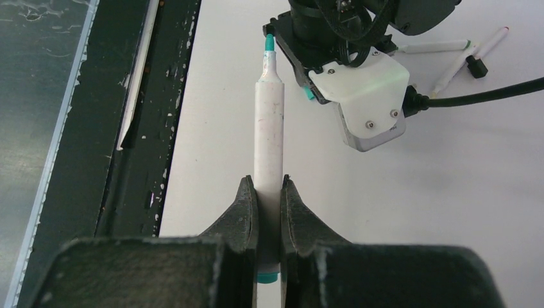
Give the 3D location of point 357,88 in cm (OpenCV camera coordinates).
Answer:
(5.8, -4.6, 19.4)

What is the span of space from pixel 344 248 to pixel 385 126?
175 millimetres

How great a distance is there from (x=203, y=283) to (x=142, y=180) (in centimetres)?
30.4

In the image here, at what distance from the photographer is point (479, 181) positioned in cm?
34.3

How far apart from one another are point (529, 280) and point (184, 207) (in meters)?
0.409

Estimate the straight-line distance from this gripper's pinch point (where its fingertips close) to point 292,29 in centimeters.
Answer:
15.2

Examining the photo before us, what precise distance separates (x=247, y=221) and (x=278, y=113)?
4.7 cm

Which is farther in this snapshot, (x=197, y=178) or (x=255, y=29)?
(x=255, y=29)

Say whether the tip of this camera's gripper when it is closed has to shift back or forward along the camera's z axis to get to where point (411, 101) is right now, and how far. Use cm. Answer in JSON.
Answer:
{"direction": "forward", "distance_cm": 4.7}

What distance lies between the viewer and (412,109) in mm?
199

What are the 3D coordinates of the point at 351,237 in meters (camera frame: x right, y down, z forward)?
(0.087, 0.094, 0.314)

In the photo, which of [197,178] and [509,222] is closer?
[197,178]

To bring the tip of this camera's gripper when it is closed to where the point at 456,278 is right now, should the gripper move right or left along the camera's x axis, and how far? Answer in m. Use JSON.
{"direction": "right", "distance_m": 0.023}

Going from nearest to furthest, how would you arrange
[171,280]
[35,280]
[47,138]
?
[171,280] < [35,280] < [47,138]

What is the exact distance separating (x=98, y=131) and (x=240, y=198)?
270 millimetres

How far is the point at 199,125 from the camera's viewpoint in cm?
32.3

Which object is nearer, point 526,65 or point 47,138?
point 47,138

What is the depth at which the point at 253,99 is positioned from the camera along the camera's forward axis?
1.107 feet

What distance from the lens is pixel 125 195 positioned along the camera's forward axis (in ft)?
0.976

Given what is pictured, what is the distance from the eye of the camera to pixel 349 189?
325 mm

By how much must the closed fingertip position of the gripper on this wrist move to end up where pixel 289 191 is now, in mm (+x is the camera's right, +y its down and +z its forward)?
(8, -1, -29)

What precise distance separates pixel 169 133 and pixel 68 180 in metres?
0.114

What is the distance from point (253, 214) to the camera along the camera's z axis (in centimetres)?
9.6

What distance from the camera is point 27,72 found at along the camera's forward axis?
0.313 meters

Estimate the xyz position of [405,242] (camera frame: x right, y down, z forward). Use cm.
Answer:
(15.2, 10.3, 31.8)

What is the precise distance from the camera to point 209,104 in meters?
0.330

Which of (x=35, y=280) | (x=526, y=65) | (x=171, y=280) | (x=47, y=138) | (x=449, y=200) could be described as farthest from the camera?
(x=526, y=65)
